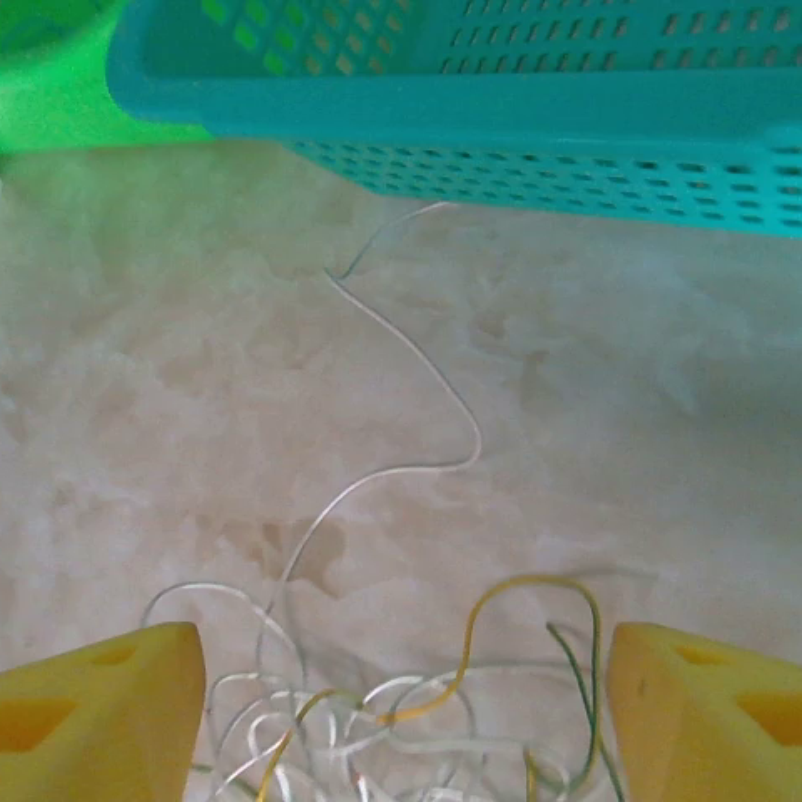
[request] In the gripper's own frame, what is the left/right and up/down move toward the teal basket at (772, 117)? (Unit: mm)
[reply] 60 millimeters to the right / 69 millimeters up
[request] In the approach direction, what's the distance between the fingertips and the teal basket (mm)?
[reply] 47 millimeters
